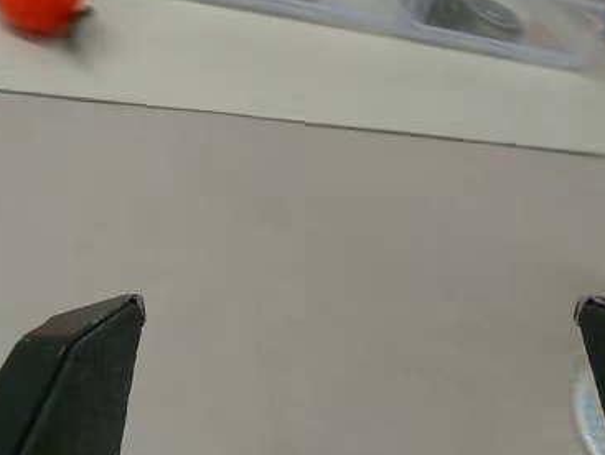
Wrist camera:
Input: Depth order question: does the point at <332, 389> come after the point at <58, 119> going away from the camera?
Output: no
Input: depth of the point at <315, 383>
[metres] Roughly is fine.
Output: 0.20 m
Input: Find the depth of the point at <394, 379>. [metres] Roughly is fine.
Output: 0.21 m
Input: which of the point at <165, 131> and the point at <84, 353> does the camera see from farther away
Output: the point at <165, 131>
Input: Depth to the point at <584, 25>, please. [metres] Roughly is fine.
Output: 0.47 m
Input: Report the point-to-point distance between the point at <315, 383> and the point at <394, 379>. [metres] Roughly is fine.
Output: 0.03 m
